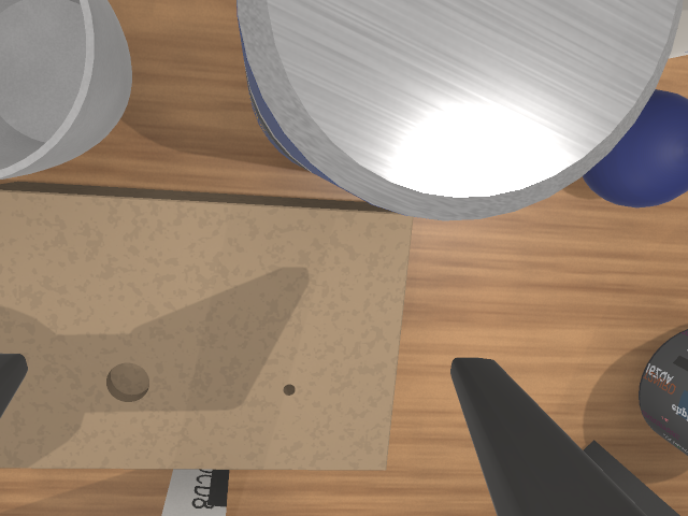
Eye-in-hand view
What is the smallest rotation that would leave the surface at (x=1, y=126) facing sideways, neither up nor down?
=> About 14°
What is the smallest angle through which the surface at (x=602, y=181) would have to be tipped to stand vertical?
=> About 13°
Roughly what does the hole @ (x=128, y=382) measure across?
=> About 0.5 inches
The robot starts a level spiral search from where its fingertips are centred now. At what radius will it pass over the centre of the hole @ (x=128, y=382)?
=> About 2.1 inches
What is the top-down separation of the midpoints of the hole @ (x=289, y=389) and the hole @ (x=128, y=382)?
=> About 2.1 inches
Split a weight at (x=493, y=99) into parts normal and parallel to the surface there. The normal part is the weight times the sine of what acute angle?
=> About 90°
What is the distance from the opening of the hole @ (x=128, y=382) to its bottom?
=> About 0.2 inches
